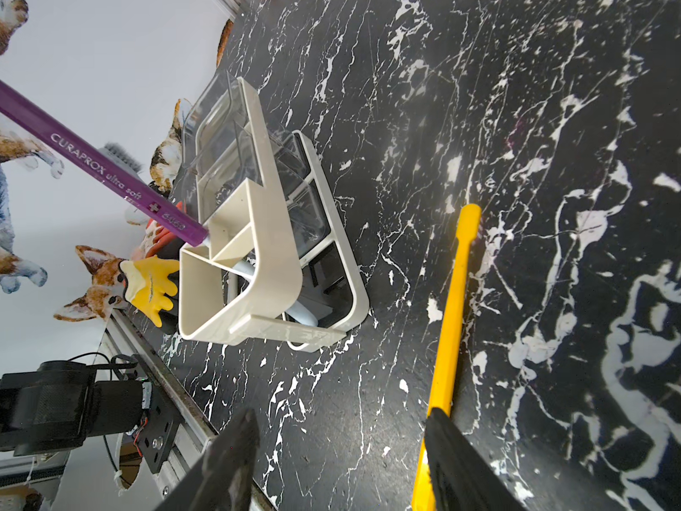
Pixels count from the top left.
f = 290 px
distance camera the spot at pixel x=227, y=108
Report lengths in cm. 28.0 centimeters.
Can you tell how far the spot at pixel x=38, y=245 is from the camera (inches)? I'd say 20.4 inches.
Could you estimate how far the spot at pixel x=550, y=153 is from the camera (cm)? Estimated at 18.1 centimeters.
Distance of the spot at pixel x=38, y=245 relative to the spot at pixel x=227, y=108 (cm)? That's roughly 51.3 centimeters.
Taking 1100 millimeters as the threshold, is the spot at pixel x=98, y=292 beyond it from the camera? No.
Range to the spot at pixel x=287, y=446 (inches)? Roughly 9.7 inches.
